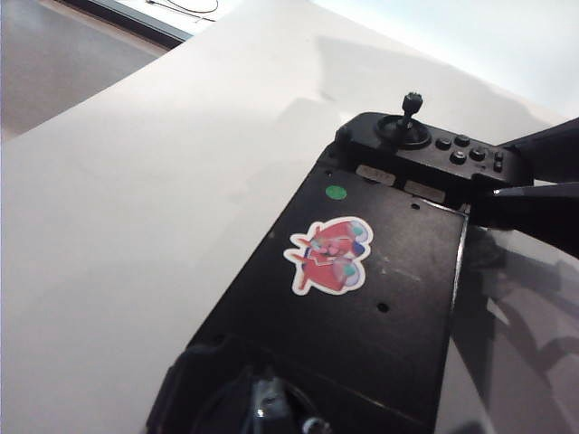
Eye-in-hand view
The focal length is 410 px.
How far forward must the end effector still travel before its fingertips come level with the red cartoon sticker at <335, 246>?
7.9 centimeters
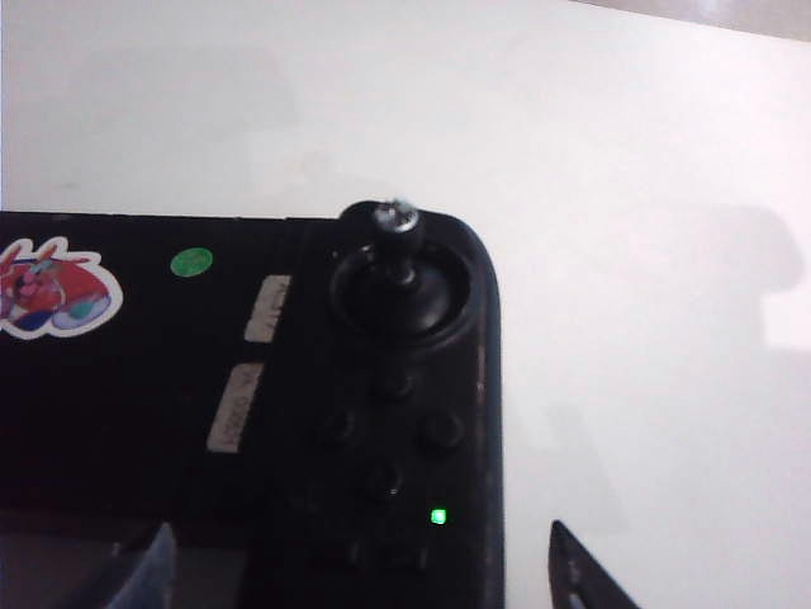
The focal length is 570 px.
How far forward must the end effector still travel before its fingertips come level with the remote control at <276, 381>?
2.3 centimeters
